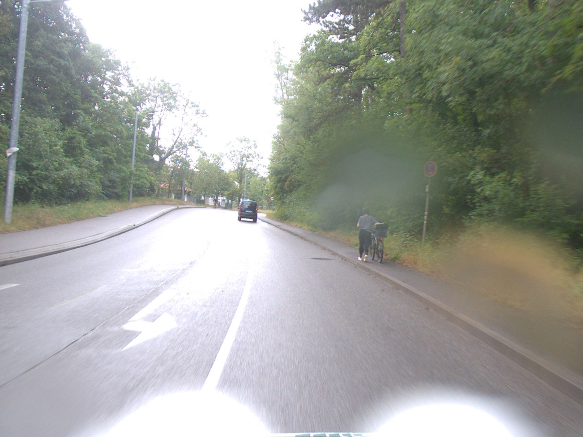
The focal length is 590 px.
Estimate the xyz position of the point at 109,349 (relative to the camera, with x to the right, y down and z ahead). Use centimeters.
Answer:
(-203, 139, 666)

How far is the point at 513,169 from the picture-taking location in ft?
46.2

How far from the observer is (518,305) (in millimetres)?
9479

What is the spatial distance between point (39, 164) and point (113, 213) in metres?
8.97

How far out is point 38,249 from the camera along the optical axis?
692 inches

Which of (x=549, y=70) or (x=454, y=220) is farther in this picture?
(x=454, y=220)

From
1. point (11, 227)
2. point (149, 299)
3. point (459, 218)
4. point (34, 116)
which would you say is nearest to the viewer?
point (149, 299)

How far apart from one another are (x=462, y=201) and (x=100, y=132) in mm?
36495

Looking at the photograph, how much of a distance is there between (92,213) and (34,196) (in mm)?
4415

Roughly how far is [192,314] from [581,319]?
5.53 metres

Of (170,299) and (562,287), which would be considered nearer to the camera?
(562,287)

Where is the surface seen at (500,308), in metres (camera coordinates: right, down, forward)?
(3.25, 1.34, 9.04)

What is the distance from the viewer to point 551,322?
316 inches

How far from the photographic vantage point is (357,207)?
2758cm

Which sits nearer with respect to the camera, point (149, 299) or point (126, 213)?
point (149, 299)

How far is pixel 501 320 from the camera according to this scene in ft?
26.4

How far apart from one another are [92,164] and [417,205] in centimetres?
2773

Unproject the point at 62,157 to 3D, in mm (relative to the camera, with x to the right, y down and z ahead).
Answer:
(-13915, -3556, 36216)

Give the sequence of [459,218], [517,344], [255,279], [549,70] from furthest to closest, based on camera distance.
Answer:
[459,218], [255,279], [549,70], [517,344]

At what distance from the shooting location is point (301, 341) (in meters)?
7.21

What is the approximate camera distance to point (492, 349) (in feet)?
22.3

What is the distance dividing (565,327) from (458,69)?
596 cm

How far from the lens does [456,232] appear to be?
1701cm
